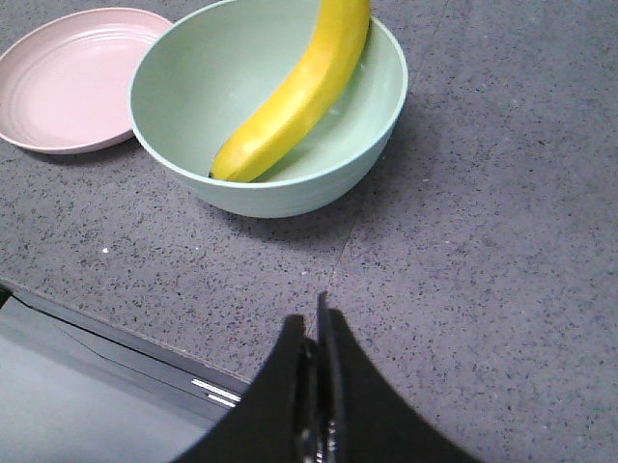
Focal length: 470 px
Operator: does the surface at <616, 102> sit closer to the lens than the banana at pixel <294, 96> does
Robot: no
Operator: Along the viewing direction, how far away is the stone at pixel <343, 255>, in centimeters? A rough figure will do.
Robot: approximately 36 cm
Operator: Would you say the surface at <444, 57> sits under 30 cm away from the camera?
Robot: no
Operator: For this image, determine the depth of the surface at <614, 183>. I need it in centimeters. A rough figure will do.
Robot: approximately 38 cm
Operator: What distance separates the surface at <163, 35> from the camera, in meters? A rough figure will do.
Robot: approximately 0.36 m
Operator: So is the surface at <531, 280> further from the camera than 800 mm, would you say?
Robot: no
